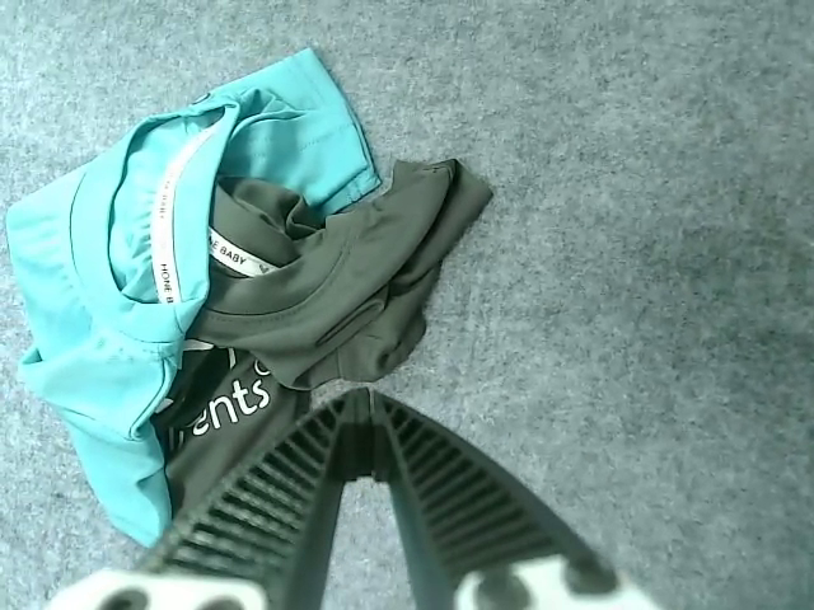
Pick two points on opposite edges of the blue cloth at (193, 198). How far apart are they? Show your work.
Real span: about 21.8 cm
Edges: (60, 413), (278, 62)
Span in the image = sqrt((278 - 60)^2 + (413 - 62)^2) = 413 px
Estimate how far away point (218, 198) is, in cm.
26.6
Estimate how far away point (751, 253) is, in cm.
26.0
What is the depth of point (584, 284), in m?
0.277
